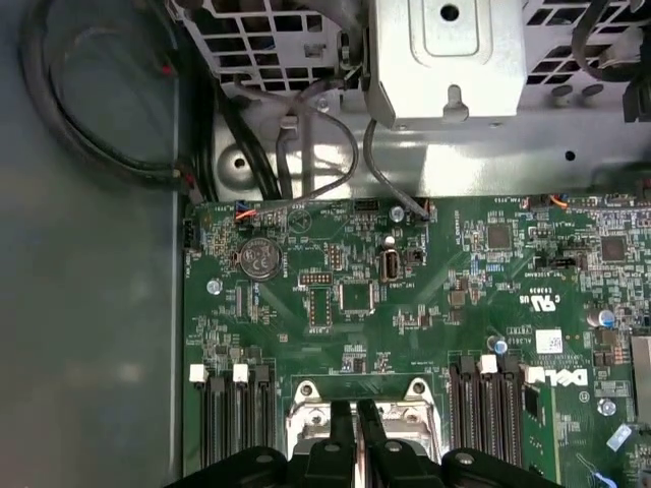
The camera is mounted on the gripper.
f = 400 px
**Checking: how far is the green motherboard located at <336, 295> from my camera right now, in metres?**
0.205 m.

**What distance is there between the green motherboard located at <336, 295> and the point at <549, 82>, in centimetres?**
16.2 cm.

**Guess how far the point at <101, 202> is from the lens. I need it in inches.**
5.6 in.

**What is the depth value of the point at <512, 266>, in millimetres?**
204 mm.

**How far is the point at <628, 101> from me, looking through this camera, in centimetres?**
16.5 cm.

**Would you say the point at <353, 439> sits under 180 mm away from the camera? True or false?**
True.

